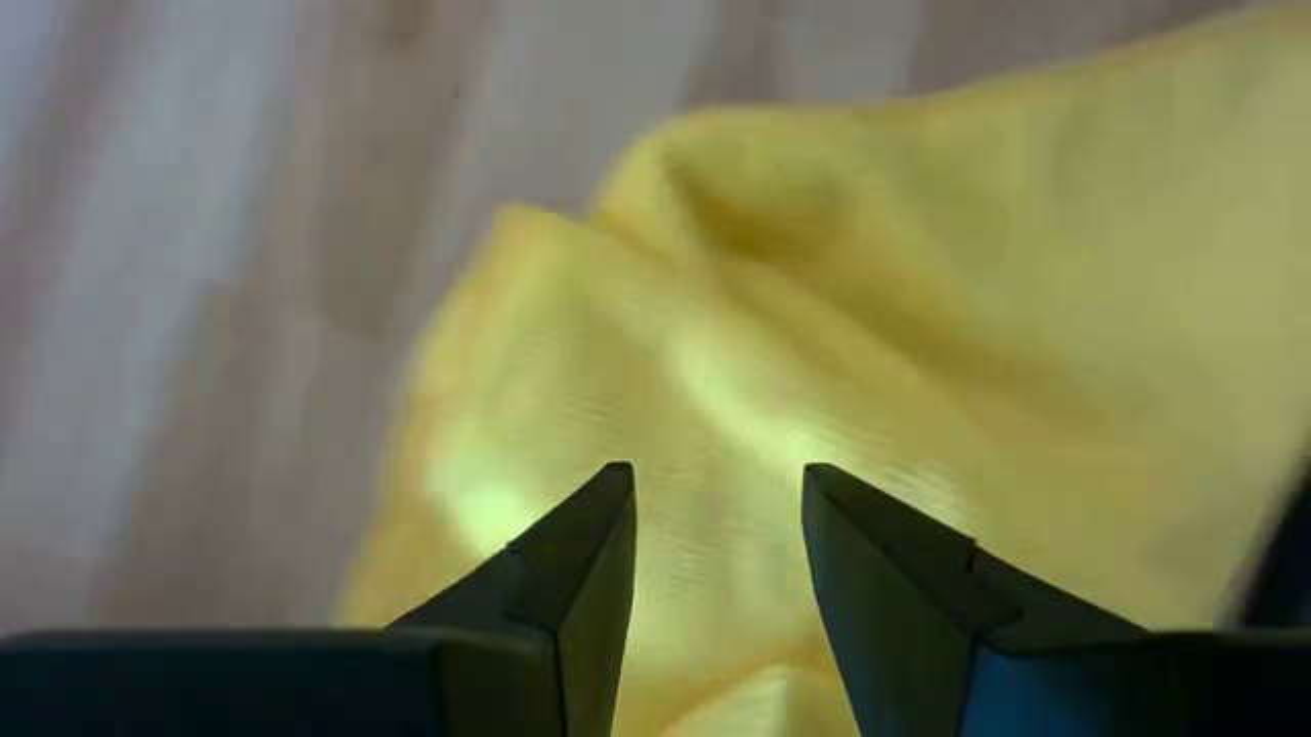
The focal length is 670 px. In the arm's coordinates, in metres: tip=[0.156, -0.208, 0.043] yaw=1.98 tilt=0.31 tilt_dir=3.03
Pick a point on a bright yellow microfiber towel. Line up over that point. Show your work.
Bright yellow microfiber towel: at (953, 293)
Where the gripper would land: (669, 437)
Gap right in the image: about 0.071 m
Gap up in the image: about 0.035 m
Image right, in the arm's axes = (cos(yaw), sin(yaw)) = (cos(1.98), sin(1.98)) = (-0.398, 0.917)
Image up, in the arm's axes = (-sin(yaw), cos(yaw)) = (-0.917, -0.398)
Move = gap right * image right + gap up * image up = 0.071 * (-0.398, 0.917) + 0.035 * (-0.917, -0.398) = (-0.060, 0.051) m
Goal = tip + move = (0.156, -0.208) + (-0.060, 0.051) = (0.096, -0.157) m
Length of the move = sqrt((-0.060)^2 + 0.051^2) = 0.079 m
Lined up to begin with (within 0.02 m)? 0.079 >= 0.02, so no
